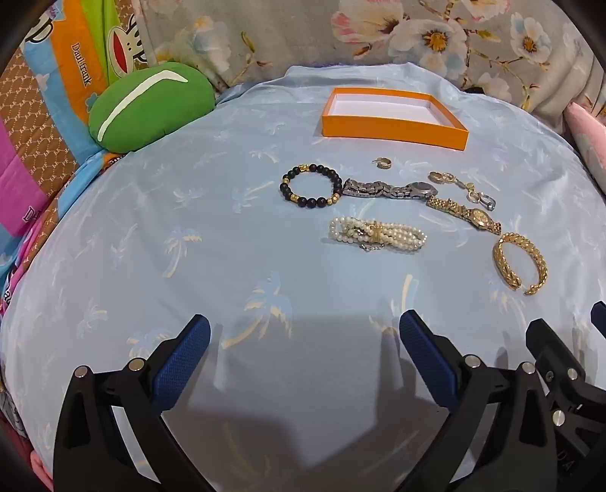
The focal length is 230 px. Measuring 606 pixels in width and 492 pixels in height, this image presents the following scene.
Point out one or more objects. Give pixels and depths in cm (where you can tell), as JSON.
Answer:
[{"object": "empty orange box", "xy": [394, 130], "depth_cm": 26.4}, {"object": "black bead bracelet", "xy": [311, 184]}, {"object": "green cushion", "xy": [150, 103], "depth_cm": 39.4}, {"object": "gold watch", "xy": [464, 212], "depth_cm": 16.7}, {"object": "silver watch", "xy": [390, 189], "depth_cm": 19.1}, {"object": "gold cuff", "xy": [519, 261]}]

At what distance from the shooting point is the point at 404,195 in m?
0.191

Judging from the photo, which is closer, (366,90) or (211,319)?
(211,319)

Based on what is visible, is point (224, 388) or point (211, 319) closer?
point (224, 388)

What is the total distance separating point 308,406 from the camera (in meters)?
0.096

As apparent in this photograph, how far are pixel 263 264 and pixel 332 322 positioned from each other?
0.209ft

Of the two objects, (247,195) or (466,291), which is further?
(247,195)

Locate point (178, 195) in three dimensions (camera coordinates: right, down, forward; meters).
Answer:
(-0.146, -0.059, 0.240)

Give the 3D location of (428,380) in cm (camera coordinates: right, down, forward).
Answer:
(5.1, 5.5, 7.3)

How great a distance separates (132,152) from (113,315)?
46.8cm

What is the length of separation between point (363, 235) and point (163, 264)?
0.529 feet

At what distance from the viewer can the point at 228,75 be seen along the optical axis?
19.88 inches

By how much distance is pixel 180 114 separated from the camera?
0.444 m

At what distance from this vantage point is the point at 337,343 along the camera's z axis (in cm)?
11.8

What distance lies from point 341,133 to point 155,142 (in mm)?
423

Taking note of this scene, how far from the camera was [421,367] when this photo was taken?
8.2cm

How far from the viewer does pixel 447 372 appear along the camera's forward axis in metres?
0.061

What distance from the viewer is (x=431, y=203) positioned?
180 millimetres
